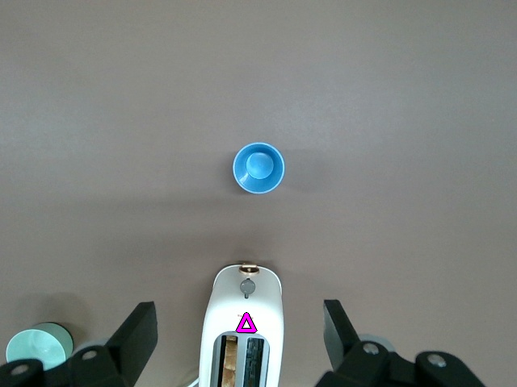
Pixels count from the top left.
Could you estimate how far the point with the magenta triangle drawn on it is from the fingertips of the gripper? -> ~34.6 cm
